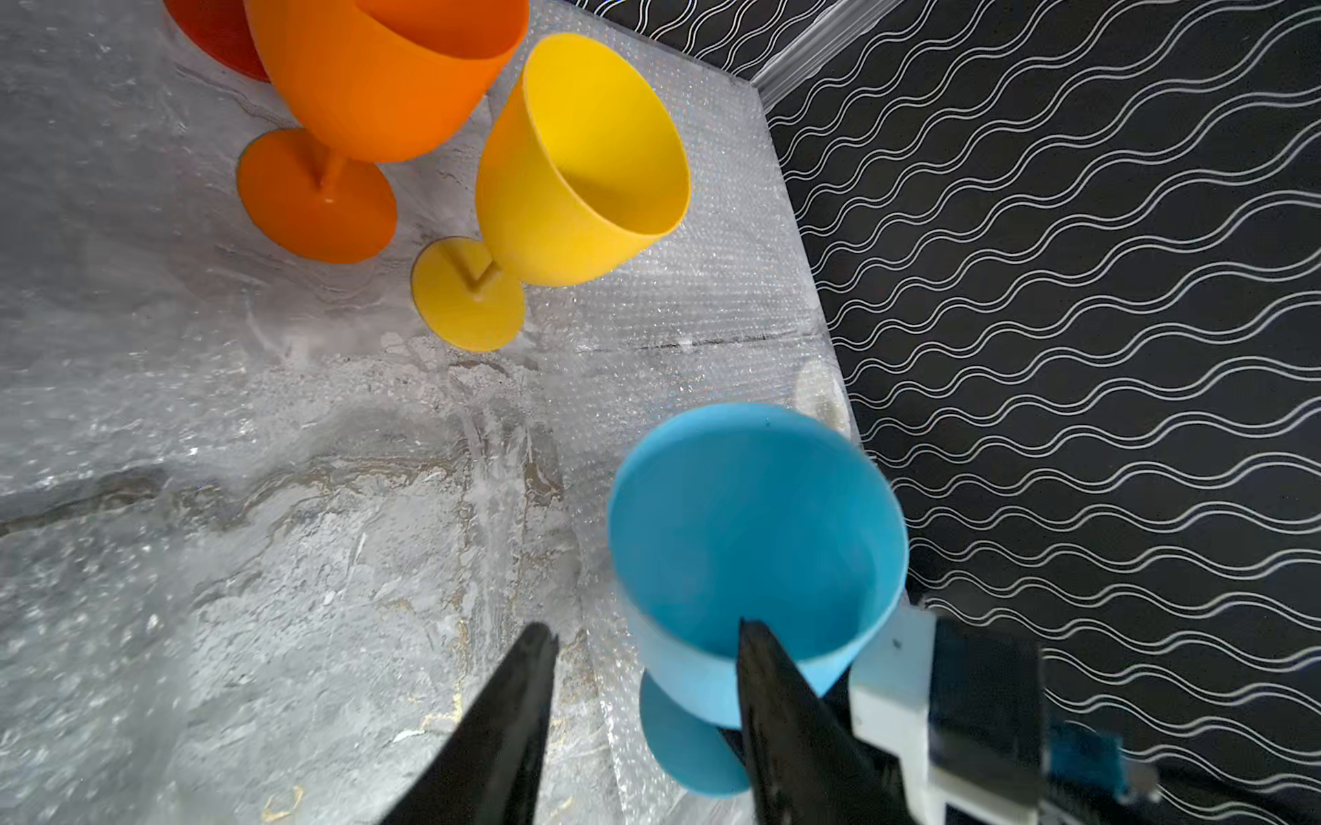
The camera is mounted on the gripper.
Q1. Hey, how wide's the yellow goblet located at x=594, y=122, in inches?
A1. Roughly 2.8 inches

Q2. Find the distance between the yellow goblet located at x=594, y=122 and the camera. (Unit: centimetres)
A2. Roughly 21.8 centimetres

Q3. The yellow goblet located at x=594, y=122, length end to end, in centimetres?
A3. Roughly 18.0 centimetres

